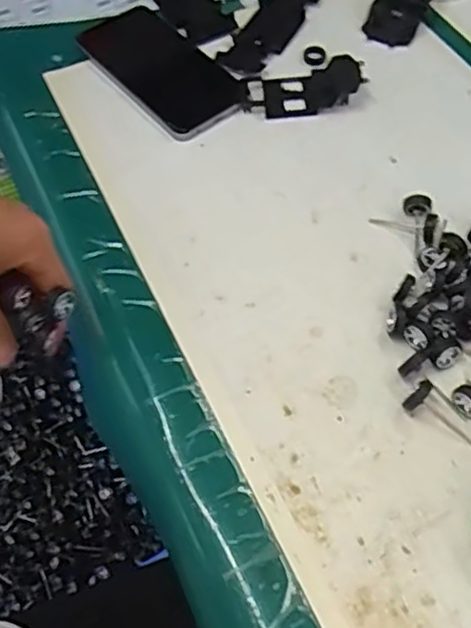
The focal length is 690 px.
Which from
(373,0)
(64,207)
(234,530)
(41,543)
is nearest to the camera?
(234,530)

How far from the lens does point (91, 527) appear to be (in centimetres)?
93.9

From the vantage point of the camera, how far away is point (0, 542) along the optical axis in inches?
36.74

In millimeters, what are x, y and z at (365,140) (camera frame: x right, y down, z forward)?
(98, -131, 509)

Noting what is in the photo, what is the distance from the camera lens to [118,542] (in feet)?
3.089

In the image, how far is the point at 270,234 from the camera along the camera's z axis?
471 mm

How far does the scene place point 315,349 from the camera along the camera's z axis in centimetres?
42.4

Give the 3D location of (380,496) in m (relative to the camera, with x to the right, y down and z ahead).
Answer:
(0.078, 0.098, 0.375)

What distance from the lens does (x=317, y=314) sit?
17.09 inches

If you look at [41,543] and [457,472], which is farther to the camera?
[41,543]

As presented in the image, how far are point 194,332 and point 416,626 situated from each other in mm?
204

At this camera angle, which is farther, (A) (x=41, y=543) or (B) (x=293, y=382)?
(A) (x=41, y=543)

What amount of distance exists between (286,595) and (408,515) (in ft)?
0.248

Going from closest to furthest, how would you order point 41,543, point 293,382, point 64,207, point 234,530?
point 234,530 < point 293,382 < point 64,207 < point 41,543

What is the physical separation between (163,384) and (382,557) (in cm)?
15.7

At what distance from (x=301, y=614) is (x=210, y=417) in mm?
115

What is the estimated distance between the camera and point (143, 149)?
0.524 meters

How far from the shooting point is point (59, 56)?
1.948 feet

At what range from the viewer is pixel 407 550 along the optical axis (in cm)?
35.9

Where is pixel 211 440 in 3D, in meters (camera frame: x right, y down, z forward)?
(-0.013, 0.072, 0.399)

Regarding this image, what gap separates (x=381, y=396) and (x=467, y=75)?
0.301 meters

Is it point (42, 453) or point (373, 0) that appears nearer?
point (373, 0)

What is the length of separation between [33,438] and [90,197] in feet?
1.907
